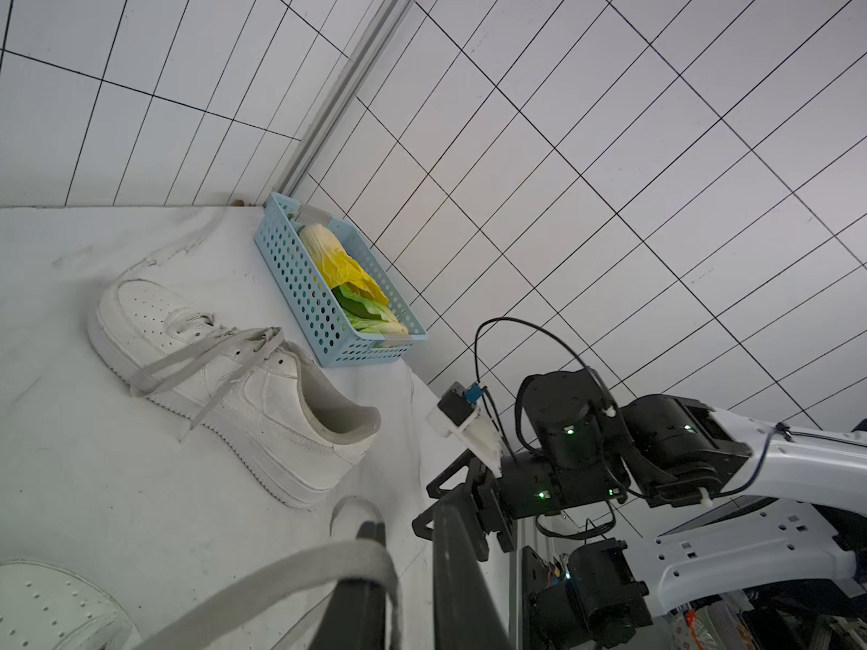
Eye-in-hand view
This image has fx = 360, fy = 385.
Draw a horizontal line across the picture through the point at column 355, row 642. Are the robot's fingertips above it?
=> yes
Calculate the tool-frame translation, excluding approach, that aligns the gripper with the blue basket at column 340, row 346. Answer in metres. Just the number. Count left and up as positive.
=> [0.065, -0.156]
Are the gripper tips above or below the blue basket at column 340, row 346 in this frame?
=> below
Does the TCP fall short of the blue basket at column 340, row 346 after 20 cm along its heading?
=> yes
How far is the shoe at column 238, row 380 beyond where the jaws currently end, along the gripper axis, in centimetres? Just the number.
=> 19.4
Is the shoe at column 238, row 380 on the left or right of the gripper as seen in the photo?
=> left
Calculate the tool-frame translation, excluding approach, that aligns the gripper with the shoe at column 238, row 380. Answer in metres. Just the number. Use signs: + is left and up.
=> [0.127, -0.090]
